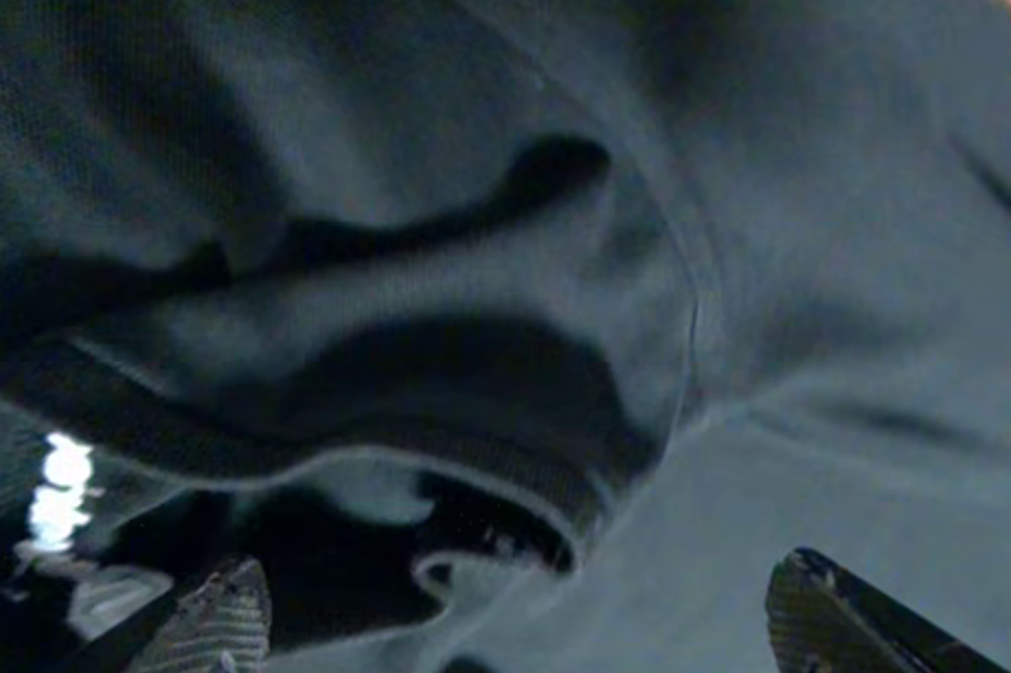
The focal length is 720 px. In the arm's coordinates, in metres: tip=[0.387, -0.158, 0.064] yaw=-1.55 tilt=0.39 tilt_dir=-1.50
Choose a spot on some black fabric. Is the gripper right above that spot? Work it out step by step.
Black fabric: at (551, 272)
Spot straight below the gripper: (399, 375)
Offset right in the picture ≈ 0.035 m
Offset up in the picture ≈ 0.017 m
Picture right, in the arm's axes = (cos(yaw), sin(yaw)) = (cos(-1.55), sin(-1.55)) = (0.021, -1.000)
Picture up, in the arm's axes = (-sin(yaw), cos(yaw)) = (1.000, 0.021)
Move = offset right × picture right + offset up × picture up = 0.035 × (0.021, -1.000) + 0.017 × (1.000, 0.021) = (0.018, -0.035) m
Target = tip + move = (0.387, -0.158) + (0.018, -0.035) = (0.405, -0.193) m
Length of the move = √(0.018² + (-0.035)²) = 0.039 m
Lined up (within 0.02 m)? 0.039 ≥ 0.02, so no
